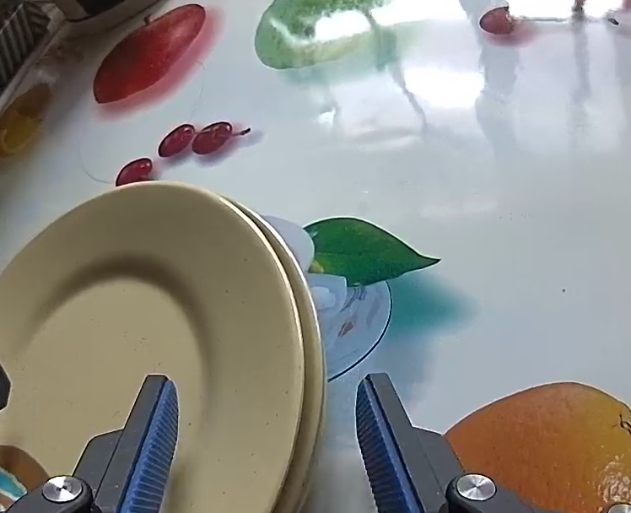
Pixel (309, 340) lies at roughly 4.9 inches from the camera.
The actual distance between pixel (27, 461) and pixel (347, 192) is close to 5.4 inches.
Checking pixel (334, 348) against pixel (61, 253), the one with less depth is pixel (334, 348).
From where the picture was taken, pixel (396, 161) is about 6.7 inches away.
The distance between the lens and pixel (595, 188) is 5.4 inches.
Seen from the camera, pixel (347, 192) lies at a depth of 6.7 inches.
